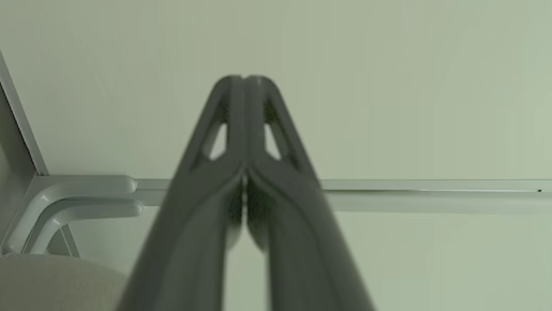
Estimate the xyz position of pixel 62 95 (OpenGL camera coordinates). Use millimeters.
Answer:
(-341, 95, -812)

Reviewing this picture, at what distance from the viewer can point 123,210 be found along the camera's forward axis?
959 millimetres

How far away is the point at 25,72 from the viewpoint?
78.3cm

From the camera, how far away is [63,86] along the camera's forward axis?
0.801 m

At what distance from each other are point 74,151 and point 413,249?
61.3 centimetres

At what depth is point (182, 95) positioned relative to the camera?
2.693 ft

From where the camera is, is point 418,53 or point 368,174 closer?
point 418,53

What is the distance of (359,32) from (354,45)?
2.2 cm

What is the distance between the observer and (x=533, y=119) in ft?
2.680

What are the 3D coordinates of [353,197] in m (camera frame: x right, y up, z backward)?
(0.131, -0.070, -0.921)

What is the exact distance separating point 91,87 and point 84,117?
6.2cm

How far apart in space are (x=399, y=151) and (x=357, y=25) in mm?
236

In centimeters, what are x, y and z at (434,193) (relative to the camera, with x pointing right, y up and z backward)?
(26.3, -6.1, -90.8)

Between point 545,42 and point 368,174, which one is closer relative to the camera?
point 545,42

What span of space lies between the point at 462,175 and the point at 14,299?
0.718m

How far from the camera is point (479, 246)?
95.8 centimetres

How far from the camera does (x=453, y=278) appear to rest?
3.314ft

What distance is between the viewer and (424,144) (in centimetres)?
86.9

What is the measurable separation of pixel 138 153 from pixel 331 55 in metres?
0.368

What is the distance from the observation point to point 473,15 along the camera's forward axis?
0.717 meters

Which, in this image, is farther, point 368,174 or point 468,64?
point 368,174
